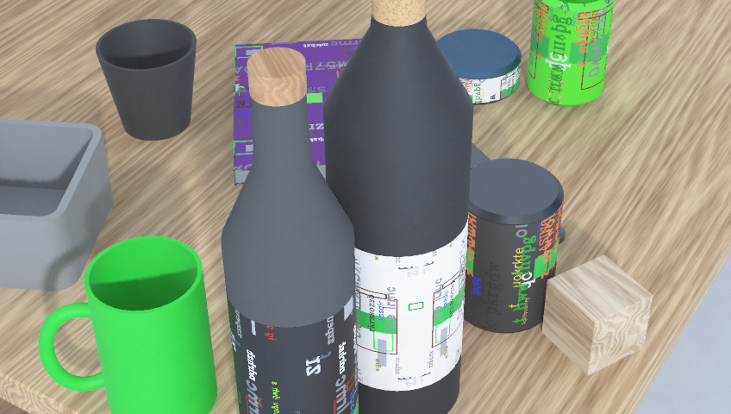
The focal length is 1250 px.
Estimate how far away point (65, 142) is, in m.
1.015
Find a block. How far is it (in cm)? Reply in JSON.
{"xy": [596, 314], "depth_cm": 85.0}
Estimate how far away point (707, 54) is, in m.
1.208
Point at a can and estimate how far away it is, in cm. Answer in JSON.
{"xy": [484, 63], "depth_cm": 113.5}
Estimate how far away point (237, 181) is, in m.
1.054
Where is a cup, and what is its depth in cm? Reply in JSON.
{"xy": [151, 90], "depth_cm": 106.3}
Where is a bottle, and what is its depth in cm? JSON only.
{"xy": [403, 208], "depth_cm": 71.9}
